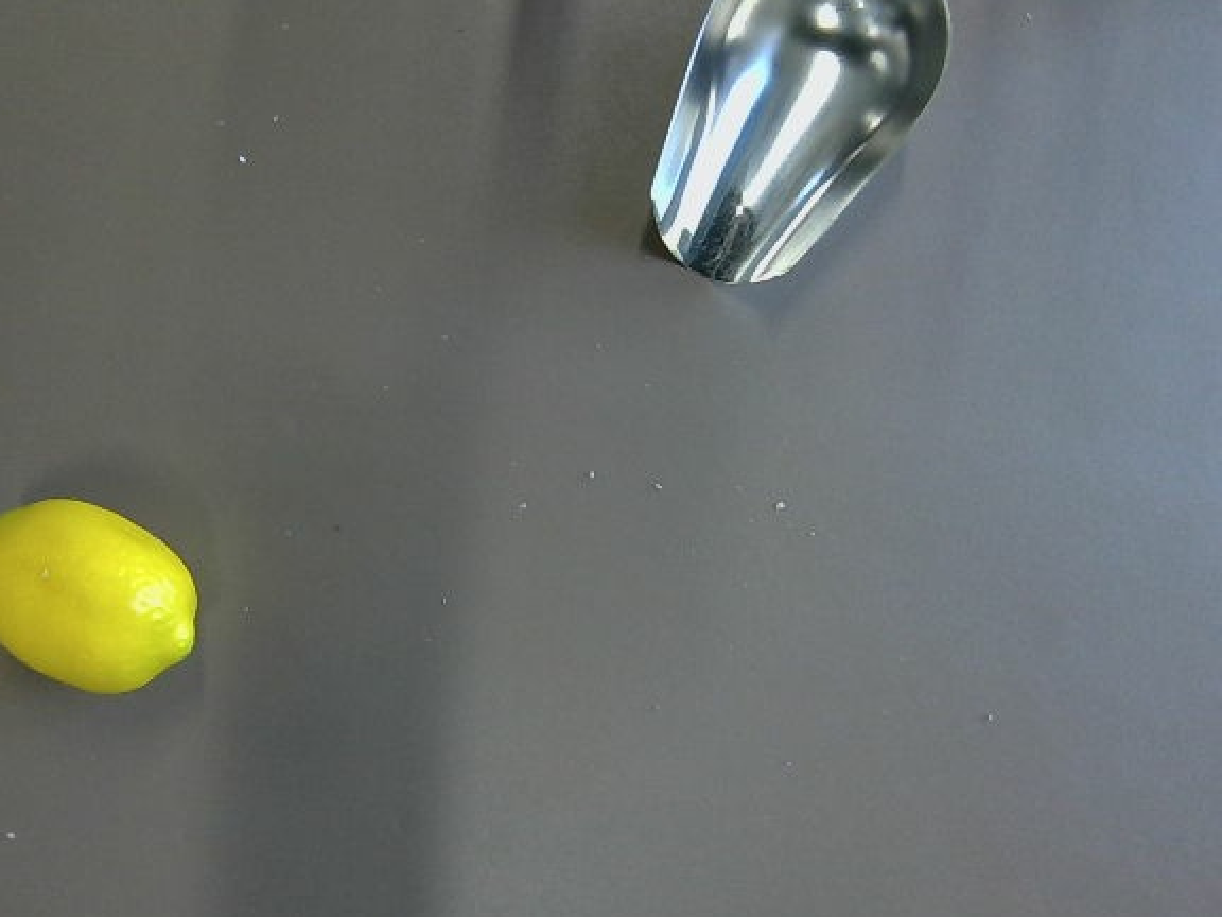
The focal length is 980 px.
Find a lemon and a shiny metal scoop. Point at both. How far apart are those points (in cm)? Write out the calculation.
Lemon: pixel (83, 595), depth ~ 35.4 cm
Shiny metal scoop: pixel (819, 58), depth ~ 39.5 cm
Gap in the image plane ~ 34.8 cm
Depth gap = 39.5 - 35.4 = 4.1 cm
Straight-line distance = sqrt(gap in the image plane**2 + depth gap**2) = sqrt(34.8**2 + 4.1**2) = 35.0 cm
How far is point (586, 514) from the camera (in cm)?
40.5
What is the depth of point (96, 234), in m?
0.420
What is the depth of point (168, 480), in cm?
41.1
